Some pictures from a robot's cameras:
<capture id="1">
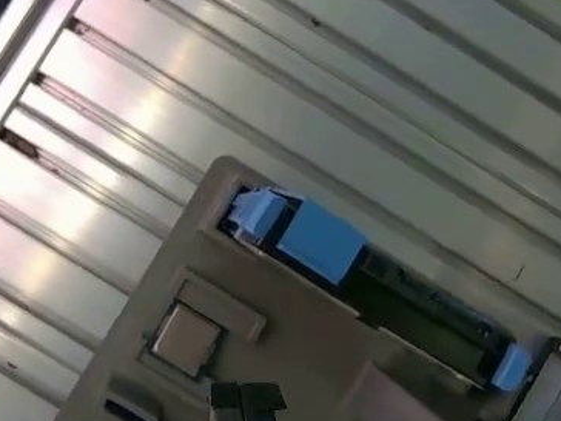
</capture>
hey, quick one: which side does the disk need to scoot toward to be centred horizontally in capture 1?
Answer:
left
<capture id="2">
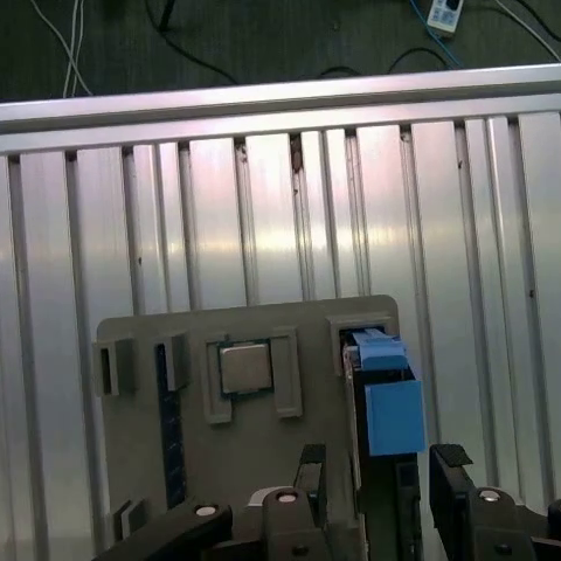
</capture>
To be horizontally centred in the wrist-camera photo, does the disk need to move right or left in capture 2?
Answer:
left
